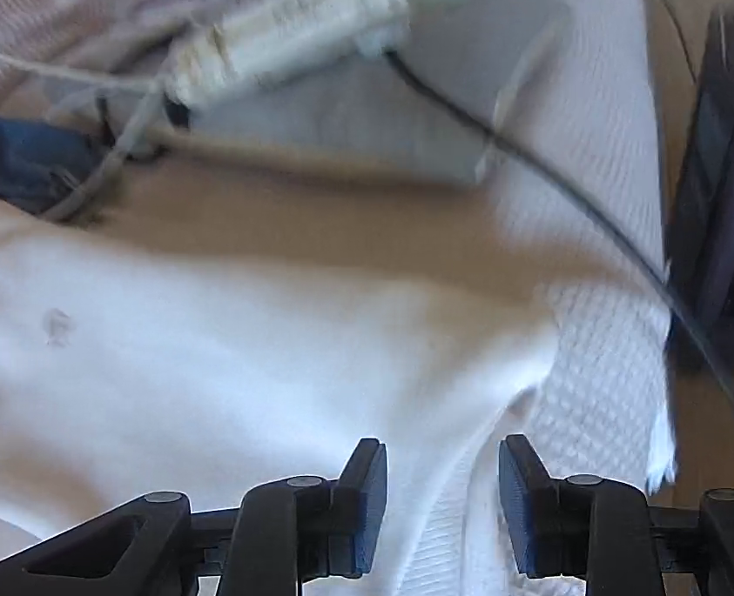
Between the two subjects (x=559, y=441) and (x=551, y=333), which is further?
(x=559, y=441)

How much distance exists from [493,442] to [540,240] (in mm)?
173

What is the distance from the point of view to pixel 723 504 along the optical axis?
7.9cm

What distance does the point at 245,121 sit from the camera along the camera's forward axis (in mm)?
418

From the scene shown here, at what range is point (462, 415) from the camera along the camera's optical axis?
21.6 cm

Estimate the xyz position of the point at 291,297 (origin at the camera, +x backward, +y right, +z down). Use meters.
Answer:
(-0.259, -0.030, 0.000)

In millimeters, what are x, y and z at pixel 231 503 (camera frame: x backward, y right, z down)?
(-222, -50, 73)

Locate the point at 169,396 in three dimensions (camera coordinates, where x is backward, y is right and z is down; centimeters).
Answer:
(-25.4, -8.1, 3.9)

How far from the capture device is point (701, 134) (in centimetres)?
69.4

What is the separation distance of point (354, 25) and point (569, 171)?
0.167 m

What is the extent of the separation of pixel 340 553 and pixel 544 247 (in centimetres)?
29.3

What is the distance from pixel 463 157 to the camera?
1.215 ft

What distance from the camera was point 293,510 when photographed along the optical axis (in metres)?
0.088

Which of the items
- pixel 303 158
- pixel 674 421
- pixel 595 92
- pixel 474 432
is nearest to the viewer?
pixel 474 432

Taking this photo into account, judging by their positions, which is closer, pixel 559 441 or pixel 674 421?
pixel 559 441

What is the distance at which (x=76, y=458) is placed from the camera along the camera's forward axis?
24.7 centimetres

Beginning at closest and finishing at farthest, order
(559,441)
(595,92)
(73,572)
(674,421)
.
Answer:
(73,572)
(559,441)
(595,92)
(674,421)

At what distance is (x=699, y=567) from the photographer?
0.251 feet

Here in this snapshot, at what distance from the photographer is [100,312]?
0.283m

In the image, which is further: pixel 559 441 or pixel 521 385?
pixel 559 441

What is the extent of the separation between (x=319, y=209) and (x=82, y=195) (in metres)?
0.192

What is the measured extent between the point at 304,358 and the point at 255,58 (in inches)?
9.69

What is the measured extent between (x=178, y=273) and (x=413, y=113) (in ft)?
0.606
